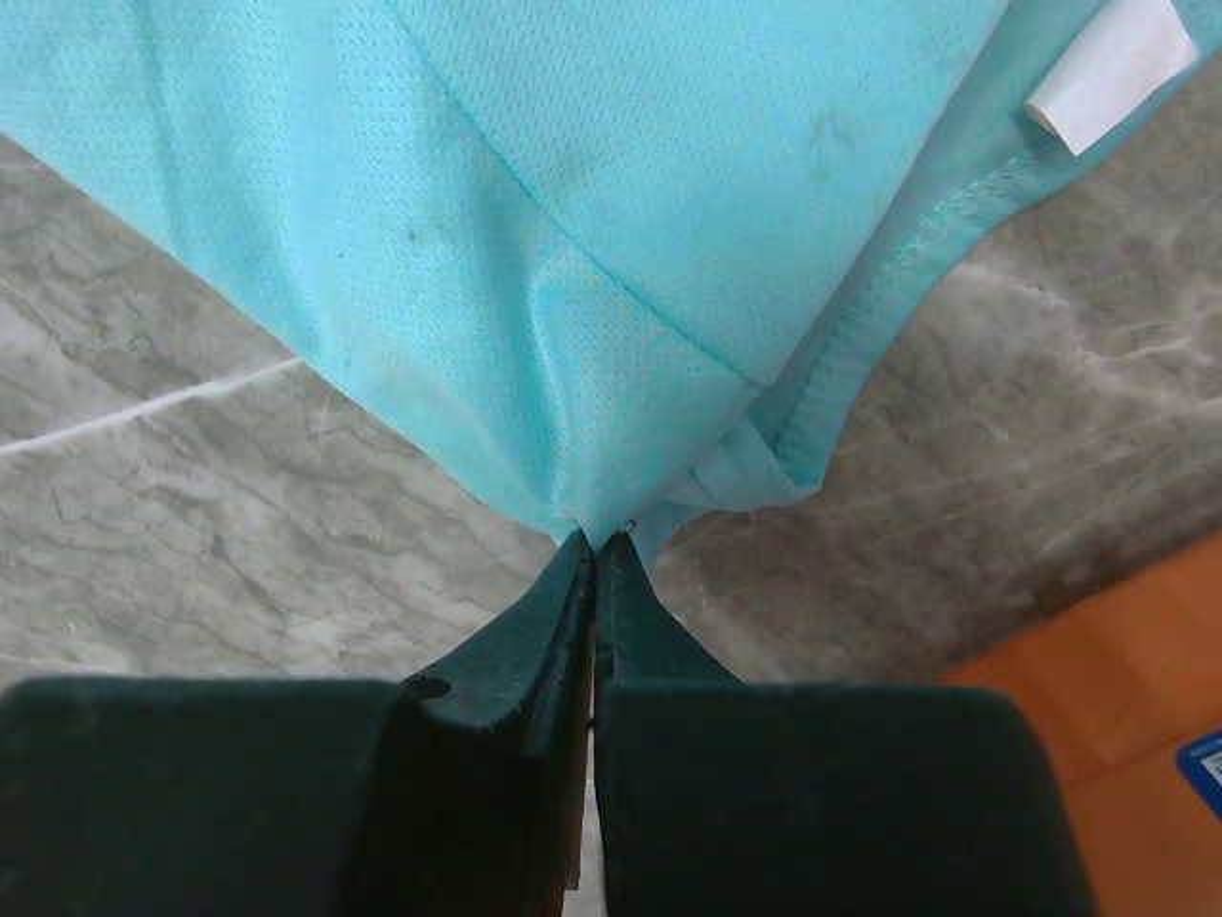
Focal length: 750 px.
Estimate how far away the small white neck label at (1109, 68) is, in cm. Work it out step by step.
Actual size ≈ 1.6 cm
Edge pixels: (1081, 34), (1139, 105)
Size in pixels = √((1139 - 1081)² + (105 - 34)²) = 92 px
Distance = focal length × actual size / size in pixels = 750 × 1.6 / 92 = 13.0 cm
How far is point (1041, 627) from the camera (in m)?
0.178
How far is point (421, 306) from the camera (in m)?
0.126
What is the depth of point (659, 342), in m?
0.127
